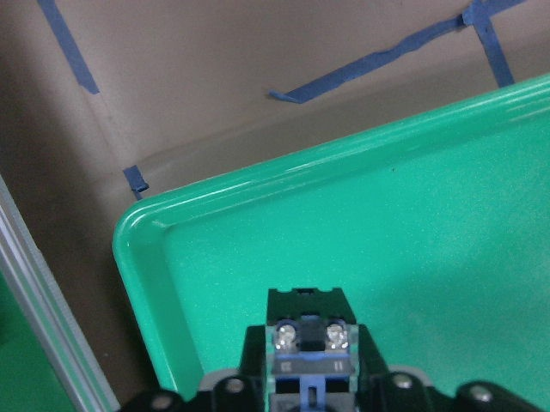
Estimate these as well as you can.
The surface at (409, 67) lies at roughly 24.8 centimetres from the camera.
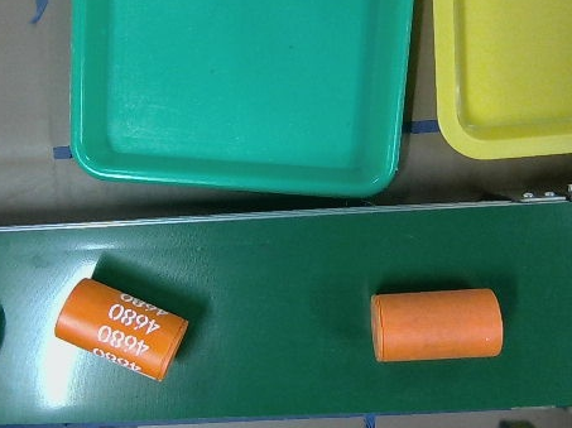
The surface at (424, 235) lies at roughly 41.0 centimetres from the camera.
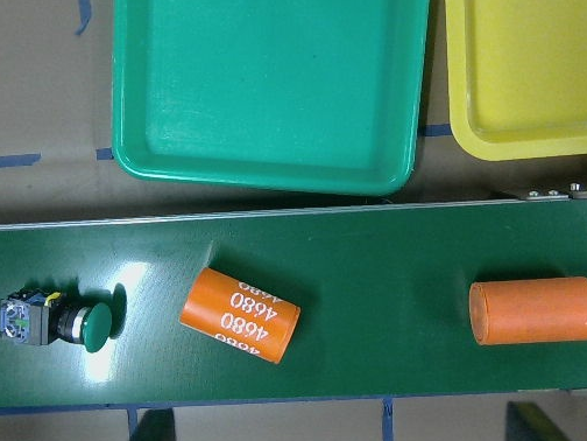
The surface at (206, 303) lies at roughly 39.9 centimetres from the camera.
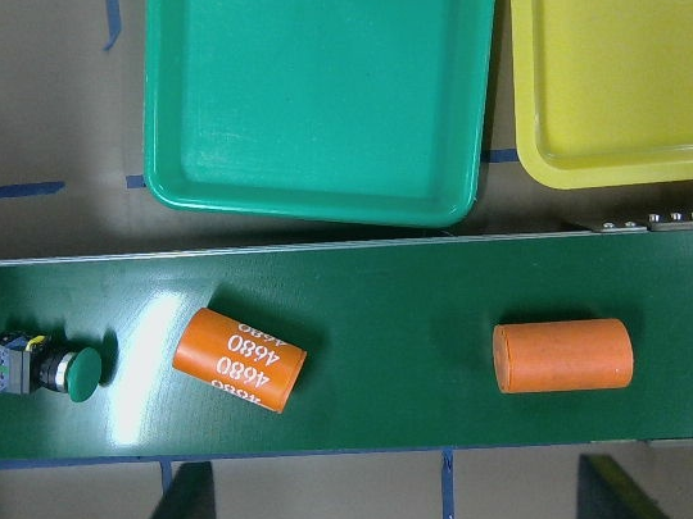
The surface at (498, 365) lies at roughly 40.6 centimetres from the camera.
